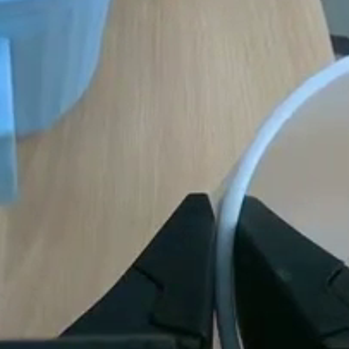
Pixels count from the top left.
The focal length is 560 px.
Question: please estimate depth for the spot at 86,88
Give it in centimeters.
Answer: 23.4cm

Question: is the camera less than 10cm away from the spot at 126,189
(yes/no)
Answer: no

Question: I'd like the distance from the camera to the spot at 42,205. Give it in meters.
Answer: 0.209m

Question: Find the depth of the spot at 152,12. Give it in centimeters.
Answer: 26.1cm

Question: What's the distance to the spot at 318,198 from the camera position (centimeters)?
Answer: 14.5cm

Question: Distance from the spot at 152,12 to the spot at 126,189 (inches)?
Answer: 3.7in

